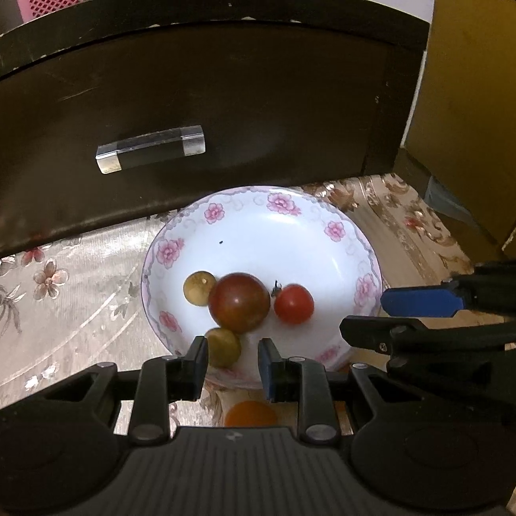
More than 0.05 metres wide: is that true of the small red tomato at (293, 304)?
No.
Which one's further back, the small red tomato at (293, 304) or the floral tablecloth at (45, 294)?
The floral tablecloth is deeper.
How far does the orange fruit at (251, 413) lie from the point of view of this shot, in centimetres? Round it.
That's 16 centimetres.
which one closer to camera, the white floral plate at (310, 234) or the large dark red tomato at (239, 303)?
That's the large dark red tomato.
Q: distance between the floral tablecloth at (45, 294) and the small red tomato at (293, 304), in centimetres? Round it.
approx 23 centimetres
